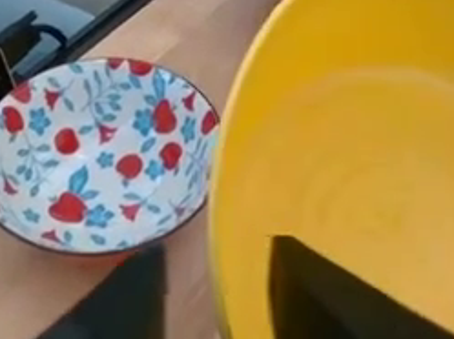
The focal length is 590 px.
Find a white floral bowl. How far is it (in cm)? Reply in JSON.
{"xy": [93, 144], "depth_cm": 32.9}
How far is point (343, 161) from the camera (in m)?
0.13
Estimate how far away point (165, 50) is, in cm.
40.0
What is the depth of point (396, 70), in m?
0.14
